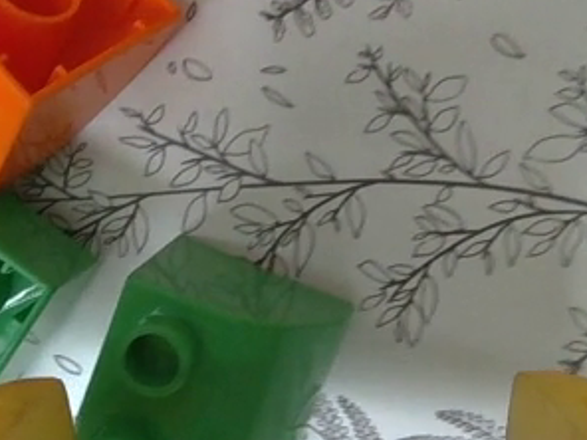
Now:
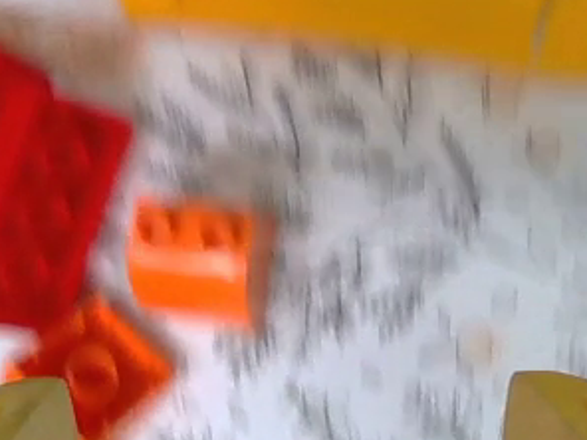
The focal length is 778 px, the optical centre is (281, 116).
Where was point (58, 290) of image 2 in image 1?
out of view
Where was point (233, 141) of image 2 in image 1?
out of view
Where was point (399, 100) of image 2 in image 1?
out of view
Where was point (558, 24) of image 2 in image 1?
out of view
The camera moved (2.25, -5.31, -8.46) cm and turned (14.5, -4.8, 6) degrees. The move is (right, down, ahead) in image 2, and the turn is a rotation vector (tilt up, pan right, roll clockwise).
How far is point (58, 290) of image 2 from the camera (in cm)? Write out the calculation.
Match in image 1: out of view, so can't triangulate
Depth by eye: about 21.1 cm
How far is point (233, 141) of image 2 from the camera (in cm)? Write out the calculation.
Match in image 1: out of view, so can't triangulate
Depth by eye: about 22.3 cm
